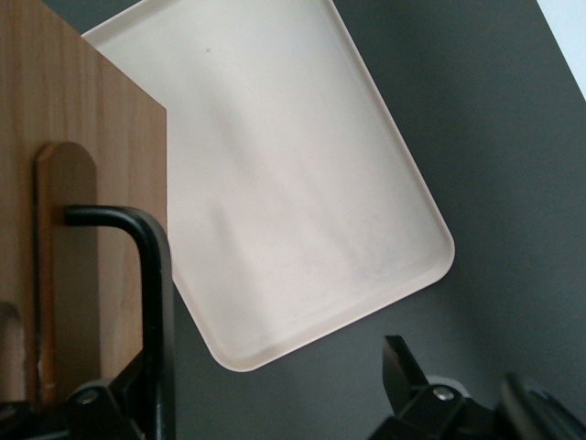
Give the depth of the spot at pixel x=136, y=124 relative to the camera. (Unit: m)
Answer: Roughly 0.196 m.
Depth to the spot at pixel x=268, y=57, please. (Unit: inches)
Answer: I'd estimate 14.0 in.
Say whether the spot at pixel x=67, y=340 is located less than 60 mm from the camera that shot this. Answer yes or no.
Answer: No
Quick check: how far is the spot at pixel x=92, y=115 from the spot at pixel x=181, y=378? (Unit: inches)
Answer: approx 12.3 in
